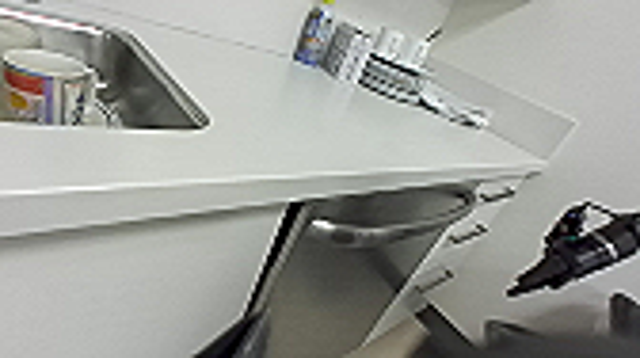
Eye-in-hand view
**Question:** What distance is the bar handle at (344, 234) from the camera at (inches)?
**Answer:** 20.0

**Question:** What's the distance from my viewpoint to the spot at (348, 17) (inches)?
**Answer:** 46.0

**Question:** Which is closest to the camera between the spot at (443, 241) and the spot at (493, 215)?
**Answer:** spot at (443, 241)

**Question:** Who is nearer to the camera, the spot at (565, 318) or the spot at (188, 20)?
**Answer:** spot at (188, 20)

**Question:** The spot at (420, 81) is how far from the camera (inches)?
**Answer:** 45.0

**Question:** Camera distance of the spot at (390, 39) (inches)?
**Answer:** 45.2

